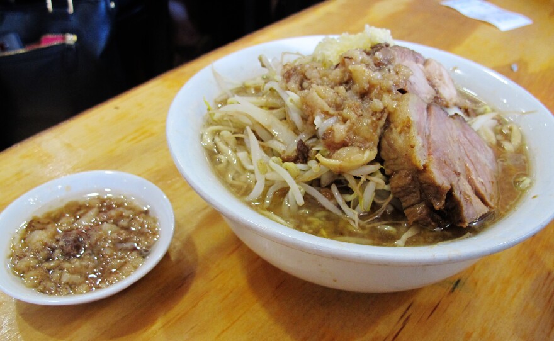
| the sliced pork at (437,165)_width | 5.3 cm |
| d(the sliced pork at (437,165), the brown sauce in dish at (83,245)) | 19.4 cm |
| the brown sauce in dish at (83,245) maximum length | 8.5 cm |
